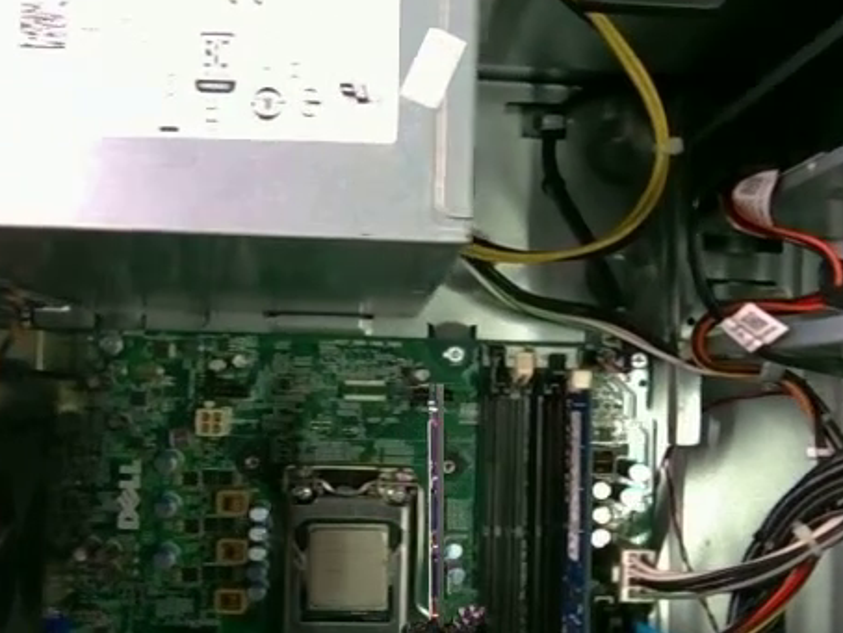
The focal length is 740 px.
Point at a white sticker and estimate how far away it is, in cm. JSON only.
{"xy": [158, 30], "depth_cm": 14.4}
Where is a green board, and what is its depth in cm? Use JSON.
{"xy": [169, 596], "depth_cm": 27.8}
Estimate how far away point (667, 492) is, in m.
0.299
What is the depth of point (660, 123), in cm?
22.5
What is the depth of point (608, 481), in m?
0.281
